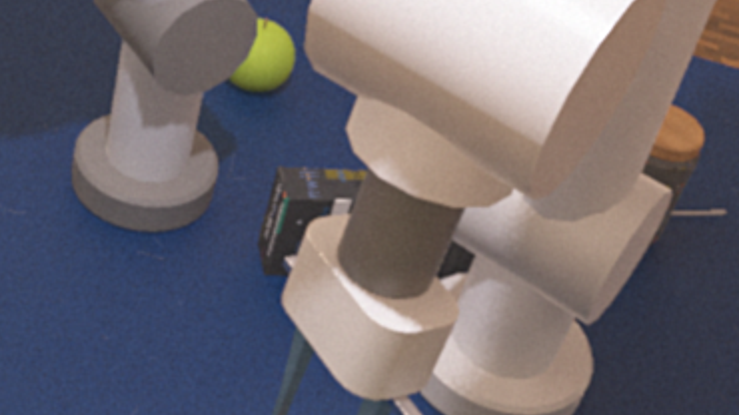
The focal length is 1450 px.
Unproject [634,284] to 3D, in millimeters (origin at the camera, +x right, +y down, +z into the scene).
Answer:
(226, 66, 1272)

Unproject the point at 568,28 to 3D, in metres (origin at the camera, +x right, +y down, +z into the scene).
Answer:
(0.080, -0.072, 0.587)

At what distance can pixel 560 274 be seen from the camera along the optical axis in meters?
1.002

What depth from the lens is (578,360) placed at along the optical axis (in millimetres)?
1137

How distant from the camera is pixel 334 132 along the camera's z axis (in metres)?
1.329

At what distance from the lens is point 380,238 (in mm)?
692

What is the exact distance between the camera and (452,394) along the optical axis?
109.0 centimetres

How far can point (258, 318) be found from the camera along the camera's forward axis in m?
1.136

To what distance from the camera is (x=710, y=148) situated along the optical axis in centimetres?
144.8

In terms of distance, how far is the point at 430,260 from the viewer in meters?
0.701

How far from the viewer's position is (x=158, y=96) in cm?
111.0

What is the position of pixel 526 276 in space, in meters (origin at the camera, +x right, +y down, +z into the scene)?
(0.109, 0.048, 1.026)
